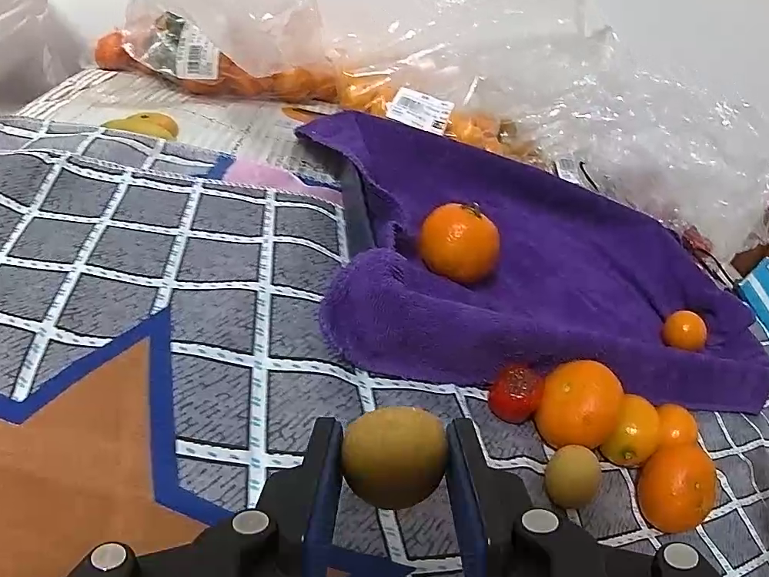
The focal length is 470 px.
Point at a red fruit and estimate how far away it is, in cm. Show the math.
Pixel: (516, 394)
Endpoints: (503, 421), (526, 366)
Size in pixels = √((526 − 503)² + (421 − 366)²) = 60 px
True size ≈ 2.4 cm
Distance = focal length × true size ÷ size in pixels = 470 × 2.4 ÷ 60 = 18.8 cm
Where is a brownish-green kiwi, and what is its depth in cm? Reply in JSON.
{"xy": [395, 457], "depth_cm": 10.6}
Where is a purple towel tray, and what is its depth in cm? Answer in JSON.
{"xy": [563, 286], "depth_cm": 29.8}
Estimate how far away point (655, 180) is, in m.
0.424
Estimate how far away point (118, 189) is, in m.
0.217
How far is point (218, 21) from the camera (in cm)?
26.6
